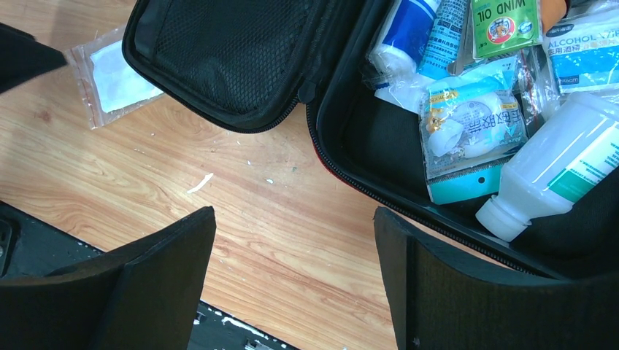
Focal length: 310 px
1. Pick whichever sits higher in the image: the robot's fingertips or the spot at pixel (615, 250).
The robot's fingertips are higher in the image.
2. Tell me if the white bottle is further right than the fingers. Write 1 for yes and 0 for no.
1
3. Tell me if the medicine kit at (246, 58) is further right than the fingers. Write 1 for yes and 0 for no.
0
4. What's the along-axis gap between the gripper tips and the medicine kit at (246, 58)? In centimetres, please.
10.5 cm forward.
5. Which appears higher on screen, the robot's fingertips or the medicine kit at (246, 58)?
The medicine kit at (246, 58) is higher in the shot.
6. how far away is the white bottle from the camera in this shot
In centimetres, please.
It's about 18.1 cm away.
